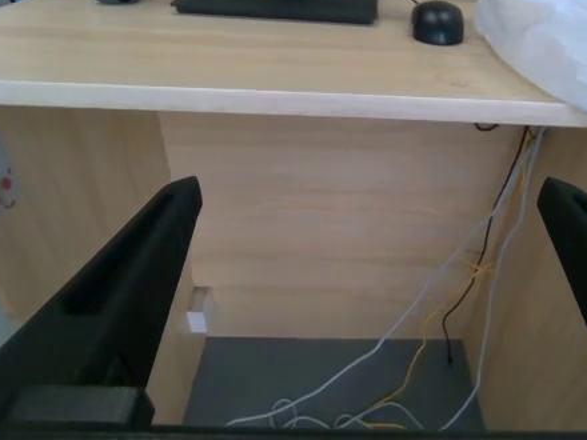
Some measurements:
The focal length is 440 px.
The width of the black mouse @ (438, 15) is 49 mm.
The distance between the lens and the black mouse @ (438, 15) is 411 mm.
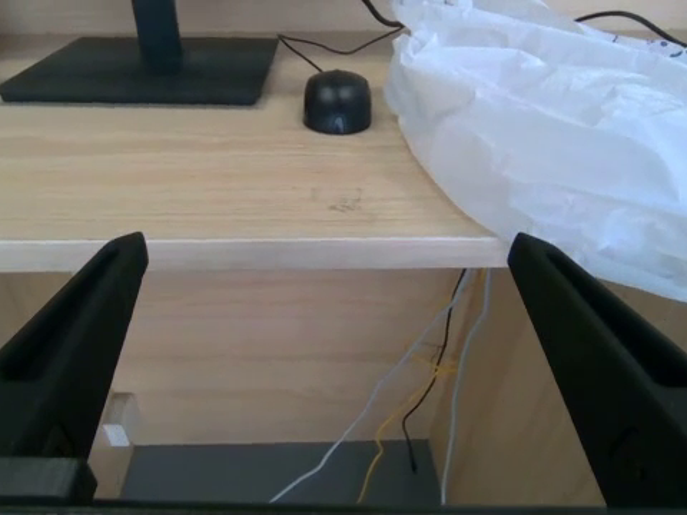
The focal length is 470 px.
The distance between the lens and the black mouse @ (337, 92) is 329 mm.
